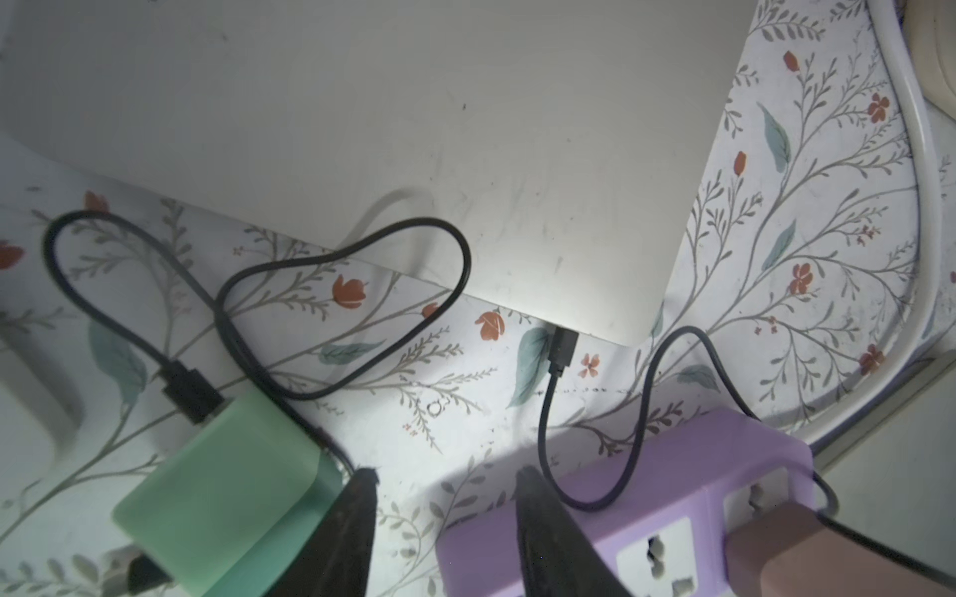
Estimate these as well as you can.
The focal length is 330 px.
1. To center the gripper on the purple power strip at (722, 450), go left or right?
right
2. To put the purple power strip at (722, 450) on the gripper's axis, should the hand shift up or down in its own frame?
down
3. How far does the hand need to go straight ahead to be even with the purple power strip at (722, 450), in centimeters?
3.9 centimeters
